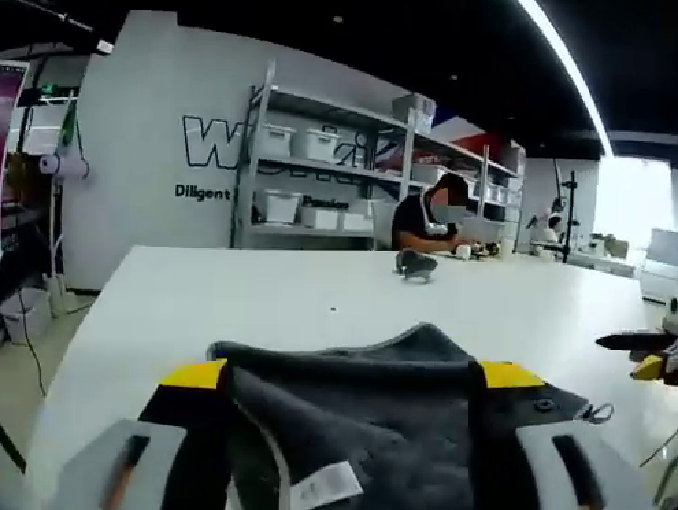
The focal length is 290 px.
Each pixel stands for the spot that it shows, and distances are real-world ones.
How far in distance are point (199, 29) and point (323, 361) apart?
2990 mm

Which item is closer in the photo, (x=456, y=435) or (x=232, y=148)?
(x=456, y=435)

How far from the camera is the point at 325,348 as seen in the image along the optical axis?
0.42 metres

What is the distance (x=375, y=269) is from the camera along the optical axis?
99.1 cm

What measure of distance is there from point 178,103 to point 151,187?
768 millimetres

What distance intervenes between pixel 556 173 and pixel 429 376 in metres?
2.16

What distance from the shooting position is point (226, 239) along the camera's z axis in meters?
2.58

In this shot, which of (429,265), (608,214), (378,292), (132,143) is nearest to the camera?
(378,292)

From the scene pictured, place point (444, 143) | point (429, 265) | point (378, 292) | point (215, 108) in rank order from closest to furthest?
point (378, 292)
point (429, 265)
point (215, 108)
point (444, 143)

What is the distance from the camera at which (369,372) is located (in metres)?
0.31

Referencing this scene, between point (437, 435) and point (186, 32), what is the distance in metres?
3.10

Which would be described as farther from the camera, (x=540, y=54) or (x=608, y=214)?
(x=608, y=214)

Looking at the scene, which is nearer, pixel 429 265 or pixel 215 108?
pixel 429 265

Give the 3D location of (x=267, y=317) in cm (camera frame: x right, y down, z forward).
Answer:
(-13.2, 11.5, 51.4)

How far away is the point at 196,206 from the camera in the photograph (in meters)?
2.36

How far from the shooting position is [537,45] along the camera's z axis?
1792 millimetres

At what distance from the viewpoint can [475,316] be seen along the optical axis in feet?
1.98

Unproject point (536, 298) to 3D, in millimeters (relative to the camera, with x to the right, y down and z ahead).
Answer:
(610, 148, 745)

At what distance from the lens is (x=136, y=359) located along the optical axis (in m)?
0.30

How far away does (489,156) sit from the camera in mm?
4503

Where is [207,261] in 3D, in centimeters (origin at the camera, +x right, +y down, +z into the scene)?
(-40.8, 2.5, 83.3)

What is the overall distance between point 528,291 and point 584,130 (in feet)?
15.90

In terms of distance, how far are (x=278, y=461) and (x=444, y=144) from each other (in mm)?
3428
